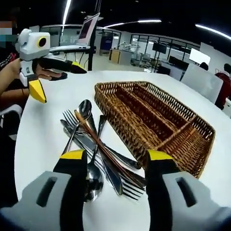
Tell me the distance between the camera and the laptop at (89,26).
A. 5 in B. 19 in C. 38 in D. 10 in
B.
Identify whichever of the spot at pixel (189,146) and the spot at pixel (150,42) lies farther from the camera.
A. the spot at pixel (189,146) B. the spot at pixel (150,42)
B.
Which is farther from the spot the photo was taken from, the tray at (180,144) or the spot at pixel (175,104)?
A. the tray at (180,144) B. the spot at pixel (175,104)
B.
Give me the range from the camera to the spot at pixel (200,101).
A. 44 in B. 23 in C. 32 in
B.
